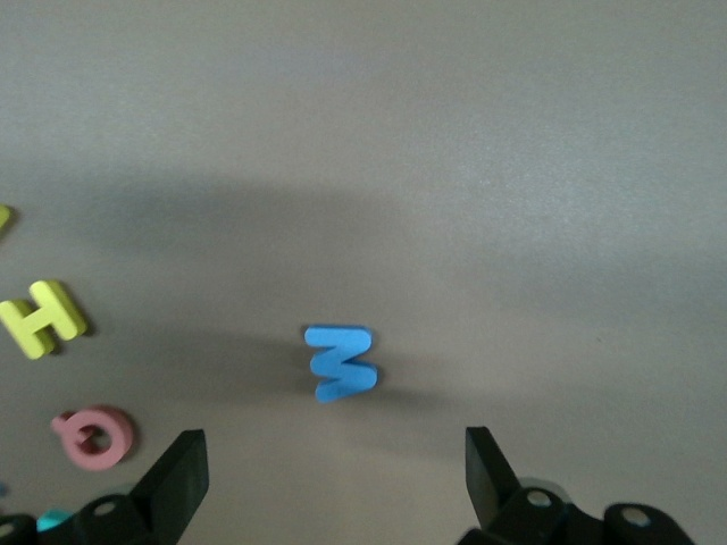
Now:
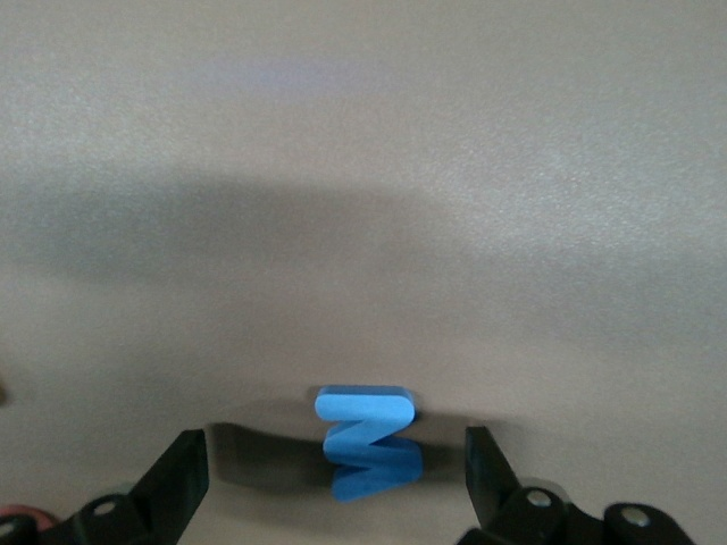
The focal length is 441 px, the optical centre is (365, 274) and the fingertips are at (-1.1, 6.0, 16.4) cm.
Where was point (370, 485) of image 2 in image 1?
[341, 391]
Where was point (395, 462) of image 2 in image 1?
[359, 375]
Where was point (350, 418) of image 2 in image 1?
[328, 345]
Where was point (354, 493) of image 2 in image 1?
[330, 396]
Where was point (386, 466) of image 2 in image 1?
[352, 377]
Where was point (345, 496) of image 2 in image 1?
[323, 398]
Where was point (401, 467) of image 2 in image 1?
[362, 378]
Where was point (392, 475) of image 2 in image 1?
[356, 384]
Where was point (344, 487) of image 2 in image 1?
[323, 392]
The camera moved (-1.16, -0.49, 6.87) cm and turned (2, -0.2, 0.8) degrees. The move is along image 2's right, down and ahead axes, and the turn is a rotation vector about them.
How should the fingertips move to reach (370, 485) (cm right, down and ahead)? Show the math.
Match in image 1: (341, 391)
Lens distortion: small
Without the rotation = (341, 391) rotated by (-2, 0.2, -0.8) degrees = (344, 408)
Disparity in y = 408 - 485 = -77 px
Pixels from centre = 408 - 274 = 134 px
Depth = (focal length * move down - pixels from centre * move ahead) / disparity = (441 * (-0.49) - 134 * 6.87) / (-77) = (-216.09 - 920.58) / (-77) = -1136.67 / (-77) = 14.8 cm
Right of the camera = (x - centre x) * depth / focal length = (370 - 365) * 14.8 / 441 = 0.2 cm
Down from the camera = (y - centre y) * depth / focal length = (485 - 274) * 14.8 / 441 = 7.1 cm
From the fingertips = (right, down, depth) - fingertips = (0.2, 7.1, 14.8) - (-1.1, 6.0, 16.4) = (1.3, 1.1, -1.6) cm
Between the fingers? yes
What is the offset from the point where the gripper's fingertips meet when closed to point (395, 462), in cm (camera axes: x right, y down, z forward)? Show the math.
Match in image 1: (359, 375)
Lens distortion: small
Without the rotation = (359, 375) rotated by (-2, 0.2, -0.8) degrees = (362, 391)
Disparity in y = 391 - 462 = -71 px
Pixels from centre = 391 - 274 = 117 px
Depth = (focal length * move down - pixels from centre * move ahead) / disparity = (441 * (-0.49) - 117 * 6.87) / (-71) = (-216.09 - 803.79) / (-71) = -1019.88 / (-71) = 14.4 cm
Right of the camera = (x - centre x) * depth / focal length = (395 - 365) * 14.4 / 441 = 1.0 cm
Down from the camera = (y - centre y) * depth / focal length = (462 - 274) * 14.4 / 441 = 6.1 cm
From the fingertips = (right, down, depth) - fingertips = (1.0, 6.1, 14.4) - (-1.1, 6.0, 16.4) = (2.1, 0.1, -2.0) cm
Between the fingers? maybe
